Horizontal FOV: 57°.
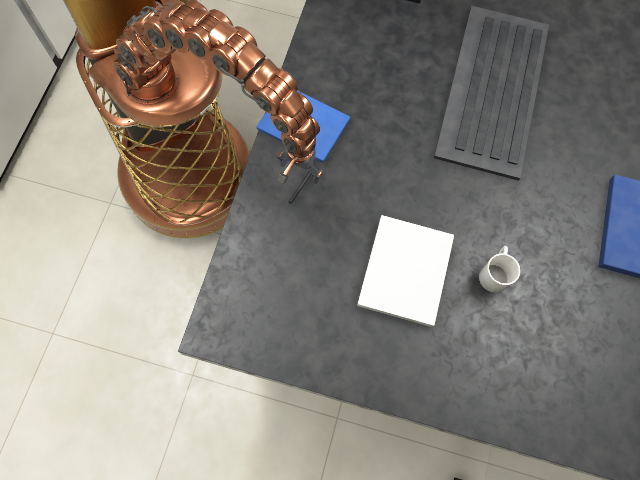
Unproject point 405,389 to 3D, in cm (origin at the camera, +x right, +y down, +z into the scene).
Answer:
(23.1, 40.5, 159.8)

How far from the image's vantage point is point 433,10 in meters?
2.028

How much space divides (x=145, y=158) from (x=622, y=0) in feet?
6.204

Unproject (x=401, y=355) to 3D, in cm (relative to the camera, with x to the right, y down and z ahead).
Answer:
(22.5, 31.9, 162.8)

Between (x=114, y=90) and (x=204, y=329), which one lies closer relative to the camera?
(x=204, y=329)

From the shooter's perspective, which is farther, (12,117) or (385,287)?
(12,117)

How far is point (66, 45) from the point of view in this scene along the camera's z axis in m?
2.761

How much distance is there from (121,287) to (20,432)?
66.0cm

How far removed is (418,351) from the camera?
163.3 centimetres

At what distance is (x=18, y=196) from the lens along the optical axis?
2.593 m

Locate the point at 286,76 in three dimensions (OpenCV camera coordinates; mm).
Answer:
(-78, -382, 1378)

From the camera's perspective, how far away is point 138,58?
1.585 metres

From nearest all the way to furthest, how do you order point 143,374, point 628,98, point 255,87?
point 255,87, point 628,98, point 143,374

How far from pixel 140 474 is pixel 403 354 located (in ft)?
4.027

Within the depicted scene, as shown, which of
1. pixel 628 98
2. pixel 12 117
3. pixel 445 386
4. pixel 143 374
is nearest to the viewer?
pixel 445 386

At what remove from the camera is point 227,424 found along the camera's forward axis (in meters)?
2.297

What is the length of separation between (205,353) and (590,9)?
68.05 inches

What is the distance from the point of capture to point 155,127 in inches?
77.30

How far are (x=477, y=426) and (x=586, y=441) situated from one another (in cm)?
29.0

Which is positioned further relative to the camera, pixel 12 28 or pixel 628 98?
pixel 12 28

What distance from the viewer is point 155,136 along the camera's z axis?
7.863 feet

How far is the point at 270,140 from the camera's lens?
6.042 feet

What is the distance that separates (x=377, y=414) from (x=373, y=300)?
0.853 metres
